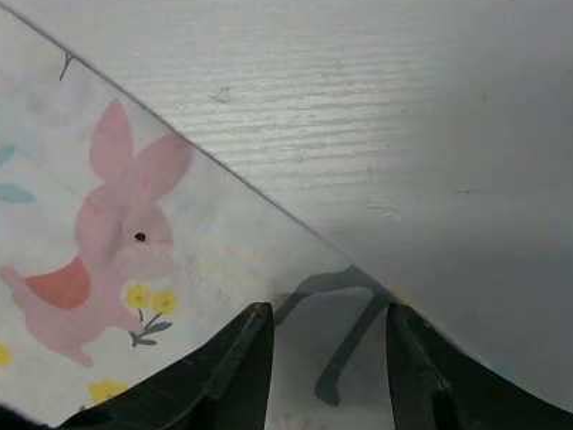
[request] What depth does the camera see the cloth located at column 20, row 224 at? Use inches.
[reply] Maybe 6.6 inches.
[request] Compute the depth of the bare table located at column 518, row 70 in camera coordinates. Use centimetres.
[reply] Roughly 13.1 centimetres.
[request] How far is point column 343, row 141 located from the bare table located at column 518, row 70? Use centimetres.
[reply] It's about 4.5 centimetres.
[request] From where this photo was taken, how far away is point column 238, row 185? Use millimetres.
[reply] Depth: 151 millimetres.
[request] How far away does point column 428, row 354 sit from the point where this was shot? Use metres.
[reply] 0.100 metres, roughly.
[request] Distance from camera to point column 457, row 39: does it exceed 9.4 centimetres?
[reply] yes
